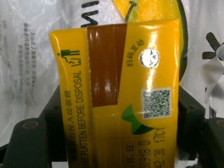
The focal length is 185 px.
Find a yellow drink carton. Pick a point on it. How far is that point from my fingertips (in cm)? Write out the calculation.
Where the fingertips would meet: pixel (121, 97), depth ~ 11.2 cm
Yellow drink carton: pixel (118, 83), depth ~ 6.5 cm
Ahead = object depth - fingertip depth = 6.5 - 11.2 = -4.7 cm
Right of the fingertips ~ -0.5 cm
Down from the fingertips ~ -0.8 cm
Total distance = sqrt(ahead**2 + right**2 + down**2) = sqrt((-4.7)**2 + (-0.5)**2 + (-0.8)**2) = 4.8 cm
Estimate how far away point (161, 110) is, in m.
0.069
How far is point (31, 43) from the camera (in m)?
0.154
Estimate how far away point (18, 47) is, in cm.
15.3
